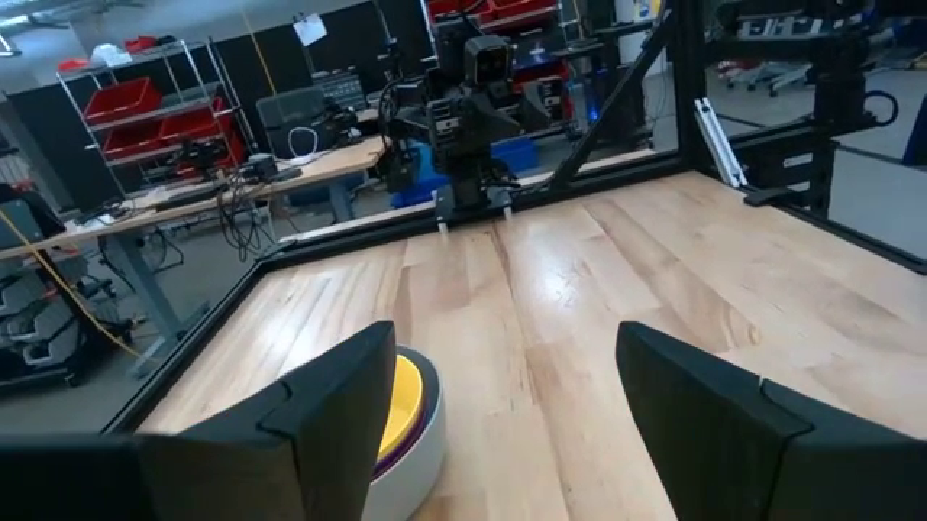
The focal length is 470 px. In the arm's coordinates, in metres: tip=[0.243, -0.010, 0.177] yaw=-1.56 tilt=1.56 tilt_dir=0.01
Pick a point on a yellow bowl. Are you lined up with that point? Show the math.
Yellow bowl: at (407, 400)
Spot straight below the gripper: below the picture
Offset right in the picture ≈ -0.074 m
Offset up in the picture ≈ 0.152 m
Picture right, in the arm's axes = (cos(yaw), sin(yaw)) = (cos(-1.56), sin(-1.56)) = (0.011, -1.000)
Picture up, in the arm's axes = (-sin(yaw), cos(yaw)) = (1.000, 0.011)
Move = offset right × picture right + offset up × picture up = -0.074 × (0.011, -1.000) + 0.152 × (1.000, 0.011) = (0.151, 0.076) m
New position = tip + move = (0.243, -0.010) + (0.151, 0.076) = (0.394, 0.066) m
Distance to move = √(0.151² + 0.076²) = 0.169 m
Lined up (within 0.02 m)? 0.169 ≥ 0.02, so no
